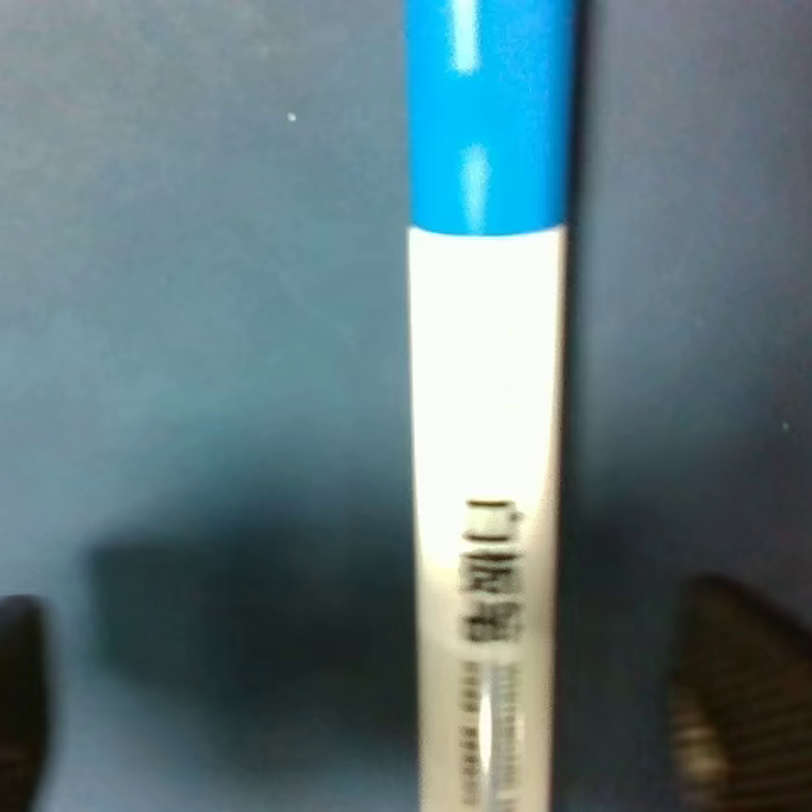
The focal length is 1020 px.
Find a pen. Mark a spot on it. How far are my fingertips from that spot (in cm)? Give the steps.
Where the fingertips would meet: pixel (347, 662), depth: about 12.4 cm
Pen: pixel (488, 423), depth: about 11.1 cm
Forward = object depth - fingertip depth = 11.1 - 12.4 = -1.3 cm
Right of the fingertips: about 1.5 cm
Down from the fingertips: about -2.9 cm
Total distance = sqrt(forward^2 + right^2 + down^2) = sqrt((-1.3)^2 + 1.5^2 + (-2.9)^2) = 3.5 cm
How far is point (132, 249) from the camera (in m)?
0.12
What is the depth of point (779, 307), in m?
0.12
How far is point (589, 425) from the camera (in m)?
0.12
